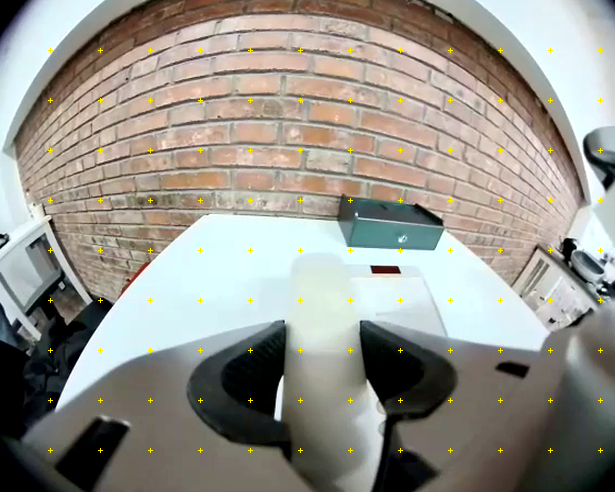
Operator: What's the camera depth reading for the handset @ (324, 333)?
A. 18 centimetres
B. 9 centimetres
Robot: B.
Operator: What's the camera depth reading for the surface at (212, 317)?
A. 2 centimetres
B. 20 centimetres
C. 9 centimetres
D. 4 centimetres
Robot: B.
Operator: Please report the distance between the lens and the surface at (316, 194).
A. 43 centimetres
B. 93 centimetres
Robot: A.
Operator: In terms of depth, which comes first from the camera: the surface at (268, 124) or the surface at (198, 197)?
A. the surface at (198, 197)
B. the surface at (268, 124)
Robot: B.
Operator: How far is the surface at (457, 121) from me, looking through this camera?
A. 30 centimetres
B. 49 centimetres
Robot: A.
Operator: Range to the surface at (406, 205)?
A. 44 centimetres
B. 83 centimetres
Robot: A.
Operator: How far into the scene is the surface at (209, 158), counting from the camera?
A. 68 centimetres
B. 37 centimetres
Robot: B.
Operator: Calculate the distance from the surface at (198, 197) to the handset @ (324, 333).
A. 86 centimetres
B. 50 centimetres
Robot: B.
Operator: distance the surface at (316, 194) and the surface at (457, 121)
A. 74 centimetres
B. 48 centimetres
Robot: B.
